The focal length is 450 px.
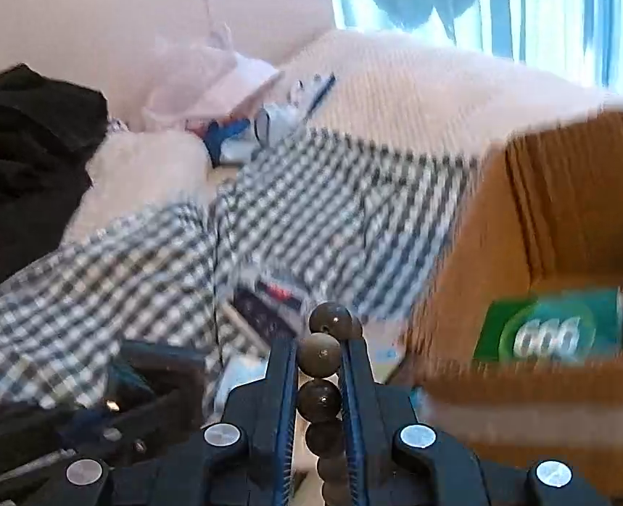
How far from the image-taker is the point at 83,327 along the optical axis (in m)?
0.36

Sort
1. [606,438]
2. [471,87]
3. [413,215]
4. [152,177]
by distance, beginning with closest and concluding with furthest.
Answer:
1. [606,438]
2. [413,215]
3. [152,177]
4. [471,87]

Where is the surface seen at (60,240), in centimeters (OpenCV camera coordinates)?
(-30.2, -1.3, 48.0)

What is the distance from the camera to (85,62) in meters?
0.74

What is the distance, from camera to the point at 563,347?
0.22 meters

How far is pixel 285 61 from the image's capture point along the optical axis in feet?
3.24

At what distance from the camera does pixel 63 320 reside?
1.181 ft

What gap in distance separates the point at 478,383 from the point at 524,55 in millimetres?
1789

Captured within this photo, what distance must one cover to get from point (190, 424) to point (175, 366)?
29 mm

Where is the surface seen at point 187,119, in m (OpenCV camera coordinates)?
(-0.208, -0.222, 0.706)

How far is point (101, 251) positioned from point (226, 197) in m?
0.18

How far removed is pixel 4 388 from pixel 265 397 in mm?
307

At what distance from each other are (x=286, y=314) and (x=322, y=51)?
700mm

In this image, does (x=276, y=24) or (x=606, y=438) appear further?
(x=276, y=24)

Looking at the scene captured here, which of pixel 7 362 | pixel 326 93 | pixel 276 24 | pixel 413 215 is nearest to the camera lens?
pixel 7 362

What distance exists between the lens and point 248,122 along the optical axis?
74.4 centimetres

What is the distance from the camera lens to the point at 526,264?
0.37m

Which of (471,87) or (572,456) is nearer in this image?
(572,456)

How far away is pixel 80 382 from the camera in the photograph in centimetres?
32.0

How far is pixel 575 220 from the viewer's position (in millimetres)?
330

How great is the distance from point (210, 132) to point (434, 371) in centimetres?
63.6

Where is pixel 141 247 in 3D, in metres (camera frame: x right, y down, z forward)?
(-0.165, -0.004, 0.412)

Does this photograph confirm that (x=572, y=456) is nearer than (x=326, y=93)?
Yes
